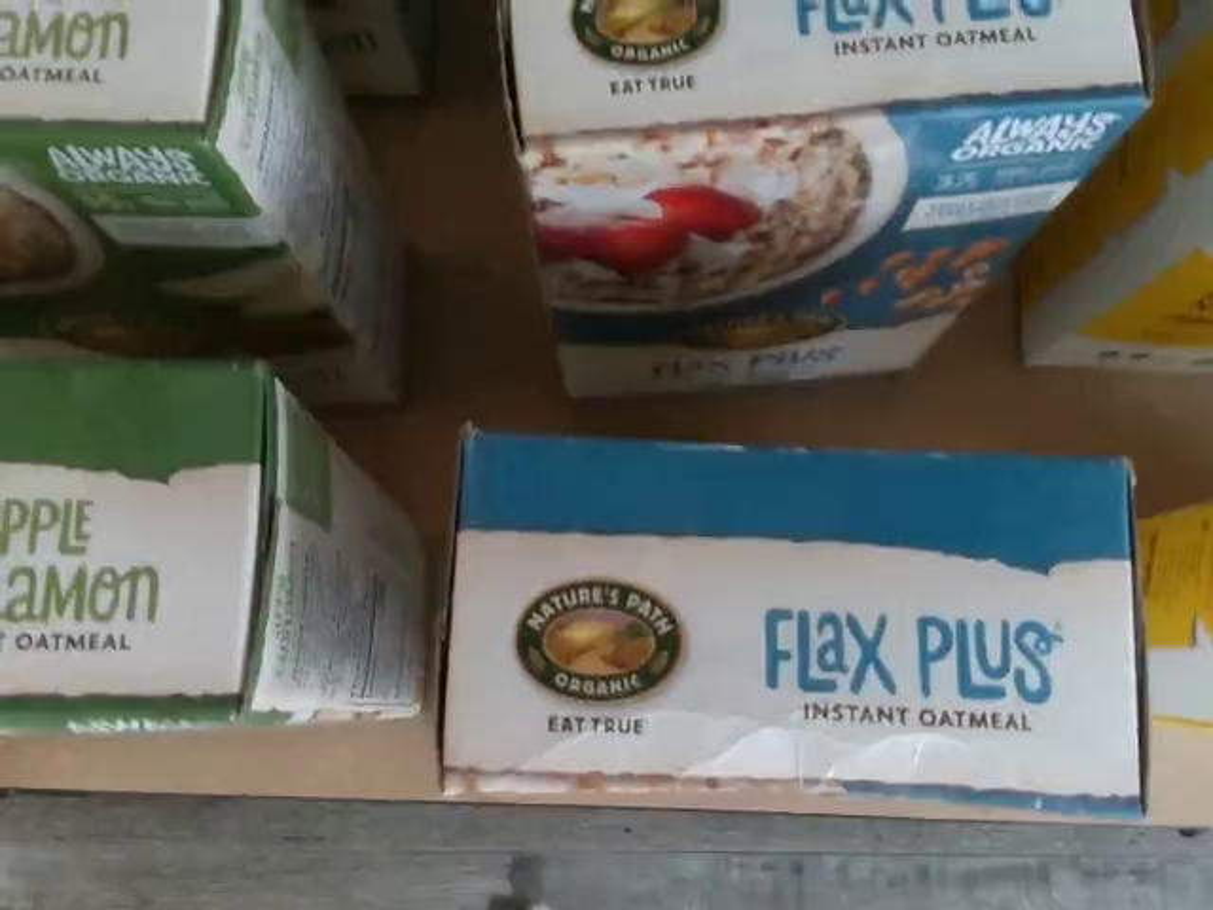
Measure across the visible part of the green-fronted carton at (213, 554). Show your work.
True size ≈ 6.5 cm
Edges: (213, 364), (213, 723)
Size in the image = 723 − 364 = 359 px
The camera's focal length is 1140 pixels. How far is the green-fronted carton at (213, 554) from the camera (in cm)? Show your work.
Distance = focal length × true size / size in the image = 1140 × 6.5 / 359 = 20.6 cm
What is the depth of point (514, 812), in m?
0.468
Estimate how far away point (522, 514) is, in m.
0.206
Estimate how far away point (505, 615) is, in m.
0.202
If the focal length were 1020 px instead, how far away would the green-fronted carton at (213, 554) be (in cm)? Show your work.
Distance = focal length × true size / size in the image = 1020 × 6.5 / 359 = 18.5 cm
